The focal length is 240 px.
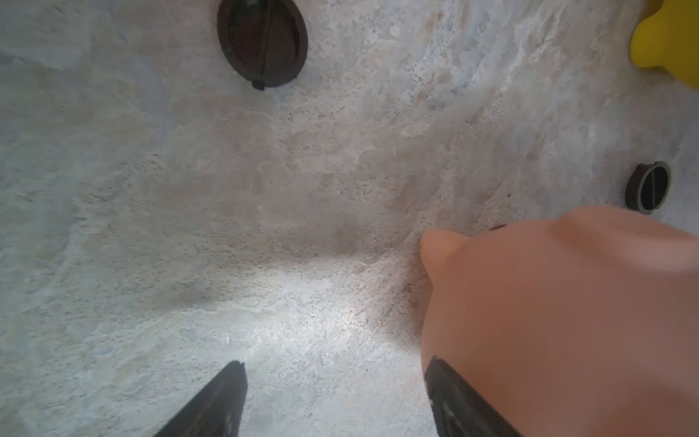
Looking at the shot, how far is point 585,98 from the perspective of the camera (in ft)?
0.51

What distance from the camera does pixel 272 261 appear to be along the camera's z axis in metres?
0.12

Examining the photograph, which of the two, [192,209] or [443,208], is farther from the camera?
[443,208]

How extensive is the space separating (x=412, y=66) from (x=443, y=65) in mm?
19

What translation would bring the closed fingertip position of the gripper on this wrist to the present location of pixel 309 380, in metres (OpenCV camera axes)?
(-0.017, 0.029, 0.043)

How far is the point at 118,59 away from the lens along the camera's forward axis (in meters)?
0.09

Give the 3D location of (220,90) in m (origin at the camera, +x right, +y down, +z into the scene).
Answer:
(-0.049, -0.054, 0.102)

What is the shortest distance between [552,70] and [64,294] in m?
0.27

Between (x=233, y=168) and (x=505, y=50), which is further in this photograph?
(x=505, y=50)

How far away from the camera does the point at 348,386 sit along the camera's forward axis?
0.15 m

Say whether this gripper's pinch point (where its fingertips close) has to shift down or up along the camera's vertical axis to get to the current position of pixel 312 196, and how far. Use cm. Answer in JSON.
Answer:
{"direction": "up", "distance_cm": 6.6}

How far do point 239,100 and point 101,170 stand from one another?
59mm

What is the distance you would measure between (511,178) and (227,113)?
164 millimetres

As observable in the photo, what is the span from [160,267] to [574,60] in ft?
0.83

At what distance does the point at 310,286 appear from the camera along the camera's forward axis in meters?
0.13

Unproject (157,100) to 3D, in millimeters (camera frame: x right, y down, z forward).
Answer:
(-72, -48, 97)

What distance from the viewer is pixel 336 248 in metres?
0.13

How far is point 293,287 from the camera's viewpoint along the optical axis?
0.13 metres

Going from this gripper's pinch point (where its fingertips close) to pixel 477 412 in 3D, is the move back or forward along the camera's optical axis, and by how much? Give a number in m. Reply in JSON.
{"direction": "back", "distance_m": 0.031}

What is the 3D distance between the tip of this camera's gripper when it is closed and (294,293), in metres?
0.04

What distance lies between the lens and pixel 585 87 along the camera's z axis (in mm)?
155

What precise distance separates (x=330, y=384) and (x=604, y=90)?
248 millimetres

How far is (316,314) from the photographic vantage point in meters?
0.13

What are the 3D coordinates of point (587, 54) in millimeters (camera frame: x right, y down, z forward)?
(154, -101, 151)
